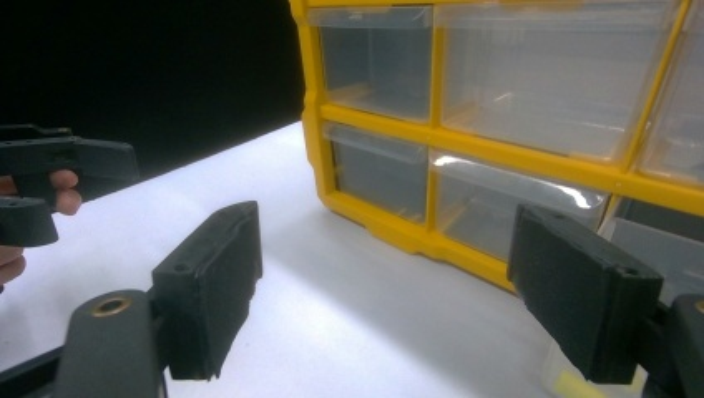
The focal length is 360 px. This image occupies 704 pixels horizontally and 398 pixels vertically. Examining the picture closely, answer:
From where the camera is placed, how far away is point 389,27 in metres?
0.25

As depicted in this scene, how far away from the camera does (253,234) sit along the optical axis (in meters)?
0.09

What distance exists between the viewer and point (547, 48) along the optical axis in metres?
0.20

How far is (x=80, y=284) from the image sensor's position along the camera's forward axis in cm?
32.9

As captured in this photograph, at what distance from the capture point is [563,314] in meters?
0.08

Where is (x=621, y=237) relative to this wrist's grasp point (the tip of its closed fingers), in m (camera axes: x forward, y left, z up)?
(0.079, -0.136, -0.014)

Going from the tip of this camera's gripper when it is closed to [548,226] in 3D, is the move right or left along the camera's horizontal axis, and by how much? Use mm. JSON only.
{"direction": "right", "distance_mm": 37}

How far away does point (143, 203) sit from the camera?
1.477ft

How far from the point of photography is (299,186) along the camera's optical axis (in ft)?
1.49

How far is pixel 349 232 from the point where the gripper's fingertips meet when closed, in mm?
253

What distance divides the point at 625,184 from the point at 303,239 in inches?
10.35

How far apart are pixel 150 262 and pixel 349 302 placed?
0.668ft

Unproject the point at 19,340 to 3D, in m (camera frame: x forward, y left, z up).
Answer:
(0.278, 0.257, -0.110)

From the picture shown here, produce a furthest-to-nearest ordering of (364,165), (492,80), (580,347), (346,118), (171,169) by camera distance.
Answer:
1. (171,169)
2. (364,165)
3. (346,118)
4. (492,80)
5. (580,347)

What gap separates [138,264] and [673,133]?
413mm

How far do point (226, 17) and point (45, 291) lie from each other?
16.29 inches

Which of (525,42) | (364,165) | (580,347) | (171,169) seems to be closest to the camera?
(580,347)

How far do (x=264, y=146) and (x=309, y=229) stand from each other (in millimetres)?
251

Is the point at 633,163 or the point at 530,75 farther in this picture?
the point at 530,75

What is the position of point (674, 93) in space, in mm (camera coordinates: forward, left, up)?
(169, -152, 50)

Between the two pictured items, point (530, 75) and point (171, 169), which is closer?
point (530, 75)

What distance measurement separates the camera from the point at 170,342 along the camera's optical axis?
66 mm

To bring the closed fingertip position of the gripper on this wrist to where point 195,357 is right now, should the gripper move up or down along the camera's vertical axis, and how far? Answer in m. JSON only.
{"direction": "down", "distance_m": 0.023}

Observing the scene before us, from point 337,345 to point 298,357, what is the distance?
0.093 feet

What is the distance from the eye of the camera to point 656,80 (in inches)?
6.69

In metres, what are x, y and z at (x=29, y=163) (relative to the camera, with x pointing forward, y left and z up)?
(0.229, 0.206, 0.023)

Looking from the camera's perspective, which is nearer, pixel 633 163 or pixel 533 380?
pixel 633 163
